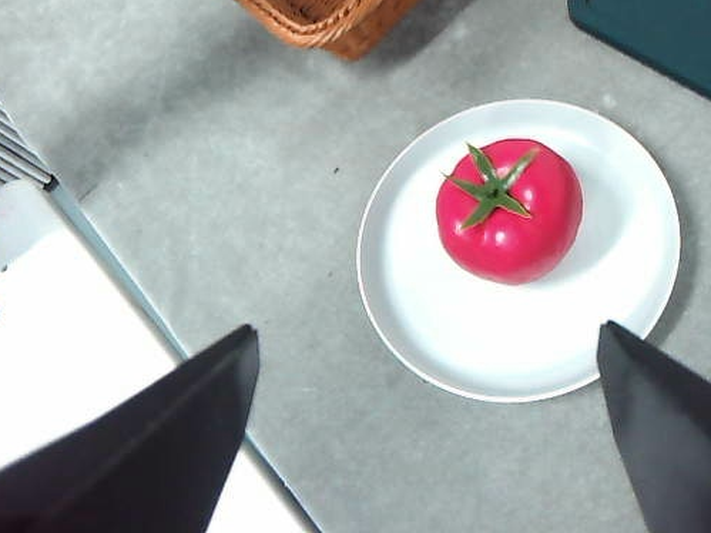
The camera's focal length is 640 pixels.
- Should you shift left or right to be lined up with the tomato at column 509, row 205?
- Right
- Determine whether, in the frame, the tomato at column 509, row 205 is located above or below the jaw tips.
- Above
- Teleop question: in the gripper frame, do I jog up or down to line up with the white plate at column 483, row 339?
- Down
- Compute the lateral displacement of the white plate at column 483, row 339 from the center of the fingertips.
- Right 3.1 cm
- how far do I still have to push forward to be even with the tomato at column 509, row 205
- About 19.9 cm
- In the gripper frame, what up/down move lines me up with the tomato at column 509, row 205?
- Down 5.5 cm
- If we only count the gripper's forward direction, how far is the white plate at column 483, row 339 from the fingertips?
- About 20.4 cm
